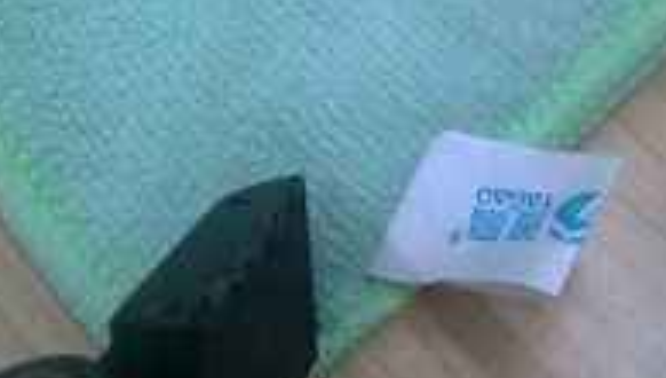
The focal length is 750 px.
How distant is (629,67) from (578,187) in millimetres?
40

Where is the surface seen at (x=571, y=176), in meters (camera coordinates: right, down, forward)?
(0.028, -0.001, 0.084)

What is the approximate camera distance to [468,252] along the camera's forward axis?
0.094 m

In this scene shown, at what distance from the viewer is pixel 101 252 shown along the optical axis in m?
0.120

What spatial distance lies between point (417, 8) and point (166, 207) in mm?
51

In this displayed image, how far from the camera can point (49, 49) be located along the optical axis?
0.134 m

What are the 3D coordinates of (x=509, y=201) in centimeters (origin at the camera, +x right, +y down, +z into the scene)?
(2.1, 0.1, 8.8)

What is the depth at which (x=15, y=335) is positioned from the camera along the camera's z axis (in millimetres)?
119

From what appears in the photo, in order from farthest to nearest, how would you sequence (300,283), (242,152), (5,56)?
(5,56) → (242,152) → (300,283)

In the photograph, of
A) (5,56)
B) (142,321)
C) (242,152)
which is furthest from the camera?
(5,56)

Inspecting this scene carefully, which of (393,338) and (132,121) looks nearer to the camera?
(393,338)

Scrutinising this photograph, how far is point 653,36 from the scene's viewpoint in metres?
0.114

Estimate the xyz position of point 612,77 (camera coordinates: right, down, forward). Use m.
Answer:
(0.044, -0.018, 0.113)

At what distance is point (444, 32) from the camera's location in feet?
0.397

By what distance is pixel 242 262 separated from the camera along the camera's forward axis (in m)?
0.076

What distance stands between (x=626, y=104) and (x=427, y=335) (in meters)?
0.048

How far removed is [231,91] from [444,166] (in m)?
0.045

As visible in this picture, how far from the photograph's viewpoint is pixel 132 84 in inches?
5.08

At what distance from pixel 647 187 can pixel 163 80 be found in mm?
79

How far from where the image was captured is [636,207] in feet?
0.347

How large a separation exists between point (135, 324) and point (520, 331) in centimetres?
5.6

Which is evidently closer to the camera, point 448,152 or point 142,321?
point 142,321
